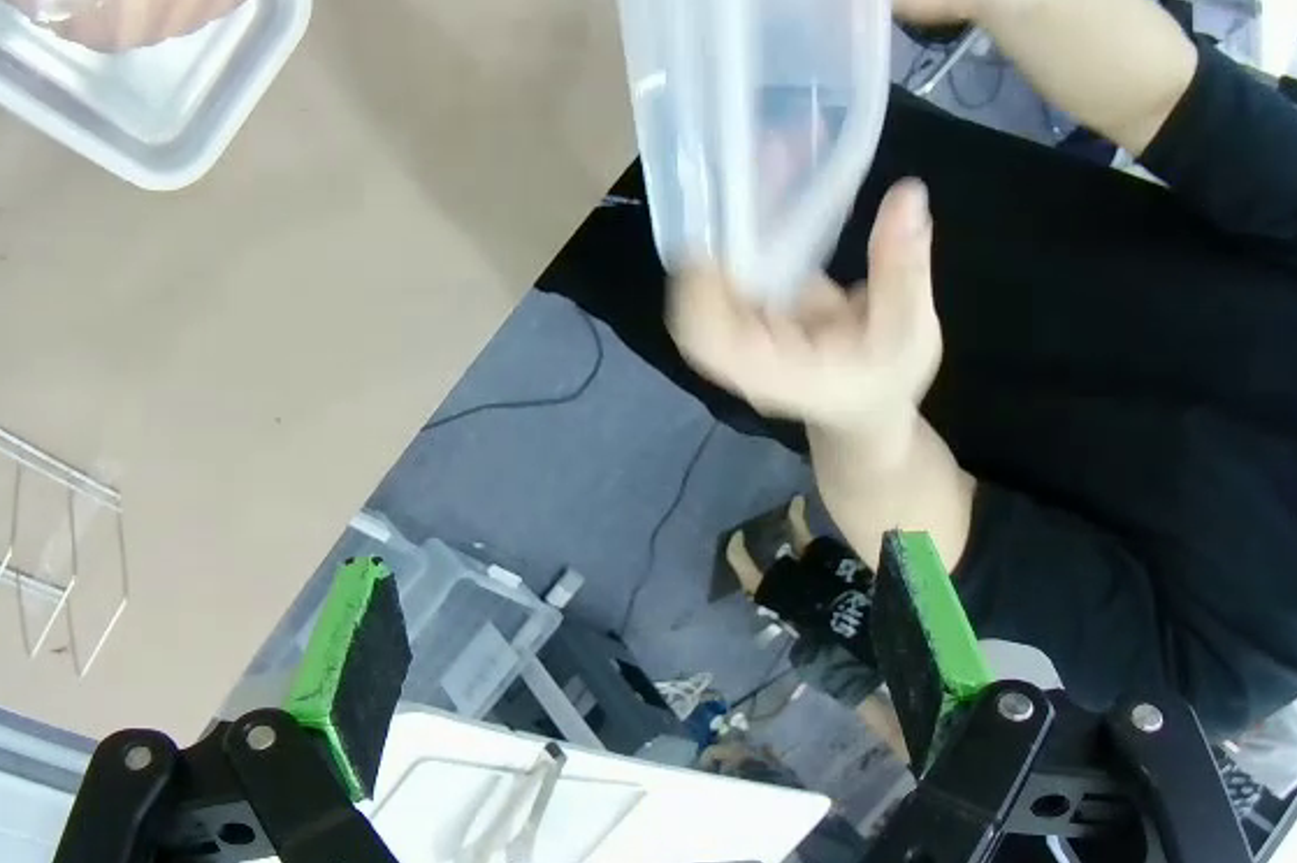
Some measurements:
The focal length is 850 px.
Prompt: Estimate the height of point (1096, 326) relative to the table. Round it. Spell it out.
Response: Thirty centimetres

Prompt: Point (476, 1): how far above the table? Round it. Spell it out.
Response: Zero centimetres

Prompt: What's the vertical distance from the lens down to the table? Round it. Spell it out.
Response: Forty-eight centimetres

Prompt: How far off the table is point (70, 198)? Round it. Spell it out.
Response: Zero centimetres

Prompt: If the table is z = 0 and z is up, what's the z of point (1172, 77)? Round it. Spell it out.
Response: Thirty-one centimetres

